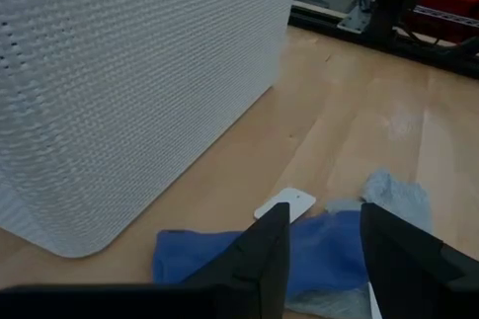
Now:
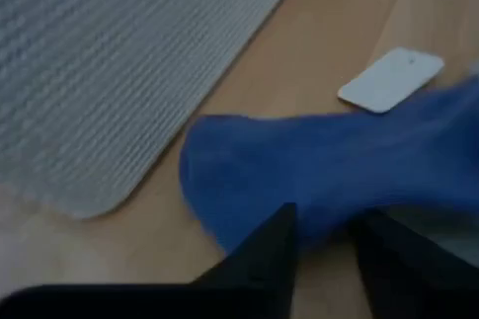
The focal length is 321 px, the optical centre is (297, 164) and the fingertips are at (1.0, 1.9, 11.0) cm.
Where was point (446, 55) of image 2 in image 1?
[317, 195]
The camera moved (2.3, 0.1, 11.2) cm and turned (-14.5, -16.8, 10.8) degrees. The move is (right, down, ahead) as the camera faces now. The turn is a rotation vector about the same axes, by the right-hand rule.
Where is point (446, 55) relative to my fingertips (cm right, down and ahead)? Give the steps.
Match in image 1: (317, 195)
Lens distortion: small
Without the rotation = (317, 195) rotated by (14.5, 16.8, -10.8) degrees = (415, 98)
Parallax in y = 98 - 55 = 43 px
Pixels from centre = 98 - 164 = -66 px
Depth = (focal length × move down - pixels from centre × move ahead) / parallax = (321 × 0.1 - (-66) × 11.2) / 43 = (32.1 - (-739.2)) / 43 = 771.3 / 43 = 17.9 cm
Right of the camera = (x - centre x) × depth / focal length = (446 - 297) × 17.9 / 321 = 8.3 cm
Down from the camera = (y - centre y) × depth / focal length = (55 - 164) × 17.9 / 321 = -6.1 cm
Offset = (right, down, depth) - fingertips = (8.3, -6.1, 17.9) - (1.0, 1.9, 11.0) = (7.3, -8.0, 6.9) cm
Would the fingertips close on that exact spot? no
